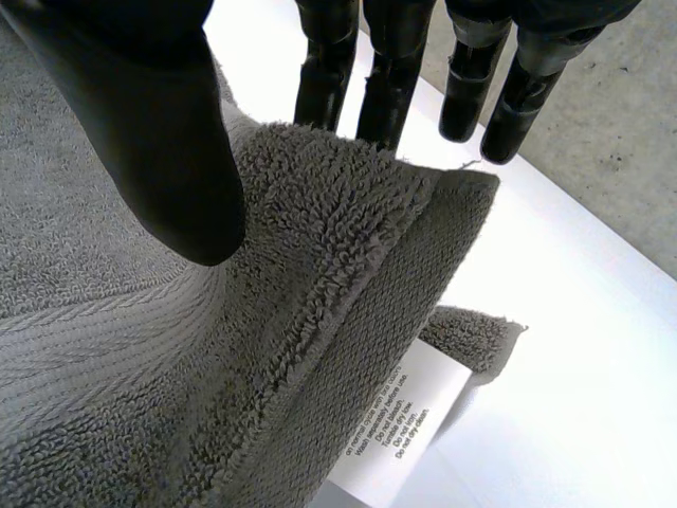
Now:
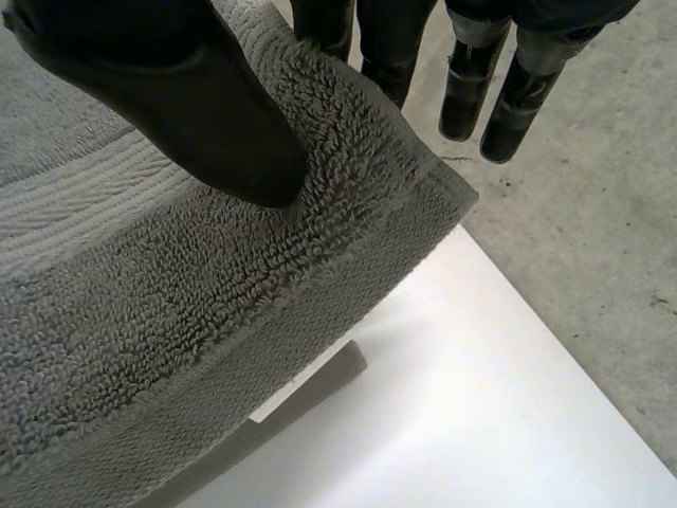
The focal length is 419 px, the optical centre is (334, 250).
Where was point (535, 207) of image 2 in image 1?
[649, 176]
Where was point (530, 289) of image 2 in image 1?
[652, 248]
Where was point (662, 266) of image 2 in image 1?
out of view
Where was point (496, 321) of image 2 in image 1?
[633, 281]
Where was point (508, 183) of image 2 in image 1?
[619, 158]
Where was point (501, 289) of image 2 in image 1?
[627, 253]
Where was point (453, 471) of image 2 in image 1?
[637, 405]
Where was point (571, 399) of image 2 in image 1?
out of view
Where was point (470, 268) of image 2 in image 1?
[597, 239]
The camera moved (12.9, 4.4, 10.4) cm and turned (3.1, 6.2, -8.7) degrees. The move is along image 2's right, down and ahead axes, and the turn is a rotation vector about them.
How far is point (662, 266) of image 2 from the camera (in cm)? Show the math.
Same point in image 1: out of view, so can't triangulate
Depth ≈ 42.7 cm
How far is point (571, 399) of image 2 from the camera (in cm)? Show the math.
Same point in image 1: out of view, so can't triangulate
Depth ≈ 42.0 cm
